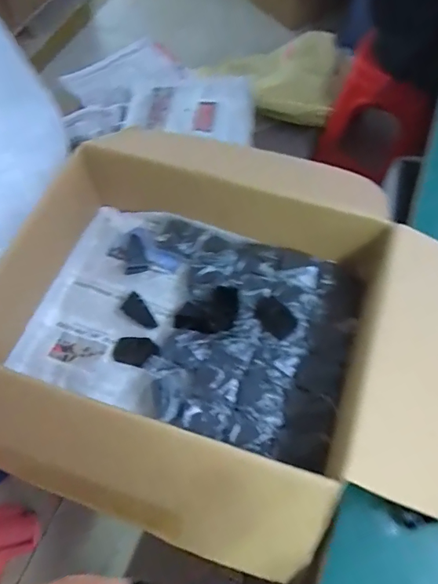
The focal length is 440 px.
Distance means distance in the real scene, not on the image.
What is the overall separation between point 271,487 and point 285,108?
4.277 ft

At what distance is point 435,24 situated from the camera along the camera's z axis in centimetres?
117.4

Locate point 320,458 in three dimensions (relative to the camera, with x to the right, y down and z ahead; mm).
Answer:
(136, 223, 591)

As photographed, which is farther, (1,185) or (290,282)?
(290,282)

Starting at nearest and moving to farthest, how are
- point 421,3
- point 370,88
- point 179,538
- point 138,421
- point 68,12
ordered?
1. point 138,421
2. point 179,538
3. point 421,3
4. point 370,88
5. point 68,12

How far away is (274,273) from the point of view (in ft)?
2.379

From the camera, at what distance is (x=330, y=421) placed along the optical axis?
2.025 feet

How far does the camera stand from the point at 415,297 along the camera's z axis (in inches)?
23.68

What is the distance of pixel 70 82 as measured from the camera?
4.575ft

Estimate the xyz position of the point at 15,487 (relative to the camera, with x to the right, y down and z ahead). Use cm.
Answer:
(-56.6, 54.3, 124.6)

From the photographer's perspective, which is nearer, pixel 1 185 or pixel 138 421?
pixel 138 421

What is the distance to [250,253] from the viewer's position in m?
0.763

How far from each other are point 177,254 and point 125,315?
0.141 m

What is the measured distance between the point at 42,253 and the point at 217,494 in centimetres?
45.6

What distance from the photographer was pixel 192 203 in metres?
0.723

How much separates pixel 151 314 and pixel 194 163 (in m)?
0.267

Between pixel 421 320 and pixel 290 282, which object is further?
pixel 290 282

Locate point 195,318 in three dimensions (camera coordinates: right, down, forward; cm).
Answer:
(-3.8, 4.2, 71.1)

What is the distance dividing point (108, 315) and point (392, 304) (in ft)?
1.494

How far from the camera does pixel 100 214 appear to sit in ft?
2.701

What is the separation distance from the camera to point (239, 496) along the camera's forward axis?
0.501m

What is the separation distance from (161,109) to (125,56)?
0.341 meters

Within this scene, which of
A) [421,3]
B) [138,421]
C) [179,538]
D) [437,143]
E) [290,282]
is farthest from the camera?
[421,3]
